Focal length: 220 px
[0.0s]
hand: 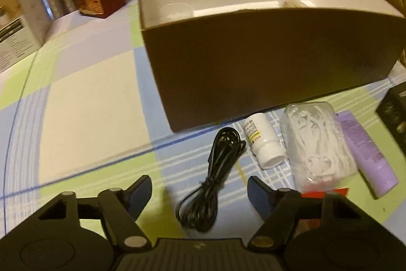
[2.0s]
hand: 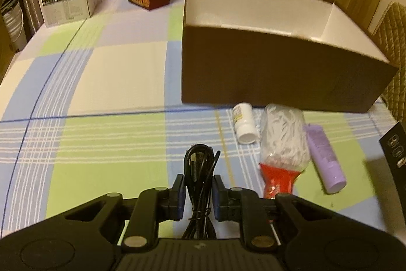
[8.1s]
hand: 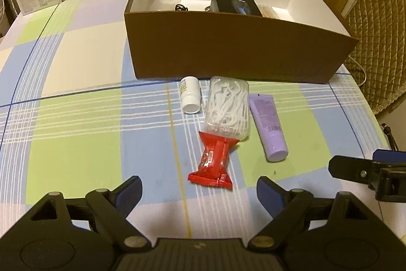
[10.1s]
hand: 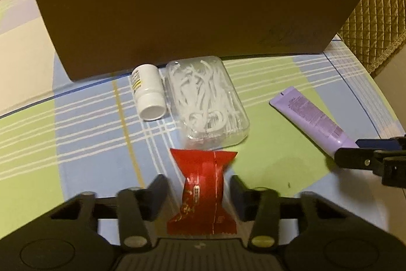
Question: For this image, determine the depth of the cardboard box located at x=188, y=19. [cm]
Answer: 17.6 centimetres.

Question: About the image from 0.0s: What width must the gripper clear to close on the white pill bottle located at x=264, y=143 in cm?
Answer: 2.7 centimetres.

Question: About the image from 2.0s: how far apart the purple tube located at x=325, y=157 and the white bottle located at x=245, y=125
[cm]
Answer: 11.1 centimetres.

